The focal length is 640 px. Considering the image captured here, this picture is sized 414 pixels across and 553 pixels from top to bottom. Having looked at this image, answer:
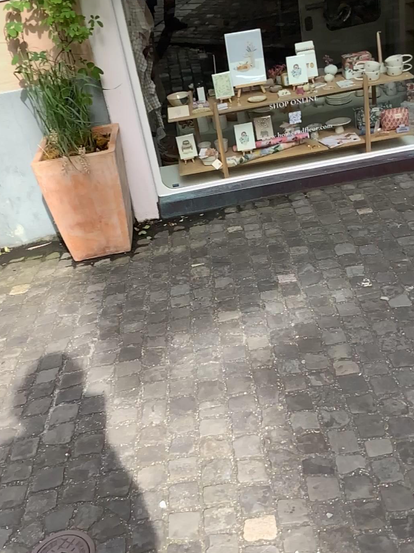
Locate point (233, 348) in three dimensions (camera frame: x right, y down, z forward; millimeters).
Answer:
(108, 286, 2557)

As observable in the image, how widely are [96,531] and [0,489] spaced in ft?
1.37

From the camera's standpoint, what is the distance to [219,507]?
1865 millimetres

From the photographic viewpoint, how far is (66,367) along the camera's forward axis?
265 centimetres

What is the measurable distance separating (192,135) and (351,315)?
199 centimetres

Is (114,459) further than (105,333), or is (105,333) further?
(105,333)

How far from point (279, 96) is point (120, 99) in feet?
3.40

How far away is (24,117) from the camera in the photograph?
11.4 feet

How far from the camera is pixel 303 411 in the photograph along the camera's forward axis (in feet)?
7.17

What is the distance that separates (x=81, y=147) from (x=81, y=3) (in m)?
0.73

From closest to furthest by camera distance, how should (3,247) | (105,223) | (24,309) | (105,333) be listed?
(105,333)
(24,309)
(105,223)
(3,247)

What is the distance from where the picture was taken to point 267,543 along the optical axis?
5.71 ft

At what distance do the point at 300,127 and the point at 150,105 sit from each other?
3.61 ft

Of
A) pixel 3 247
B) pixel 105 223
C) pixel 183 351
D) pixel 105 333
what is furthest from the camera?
pixel 3 247

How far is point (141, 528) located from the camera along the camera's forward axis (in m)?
1.84

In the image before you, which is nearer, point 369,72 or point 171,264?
point 171,264

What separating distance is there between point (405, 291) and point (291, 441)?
40.0 inches

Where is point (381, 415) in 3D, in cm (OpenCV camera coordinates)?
(58, 46, 213)

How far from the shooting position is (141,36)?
4.59 metres

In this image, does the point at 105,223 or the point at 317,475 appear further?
the point at 105,223

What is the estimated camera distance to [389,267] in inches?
116

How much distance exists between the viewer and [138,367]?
255 cm

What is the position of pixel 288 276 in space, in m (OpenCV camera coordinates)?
(0.38, 0.00, 3.00)
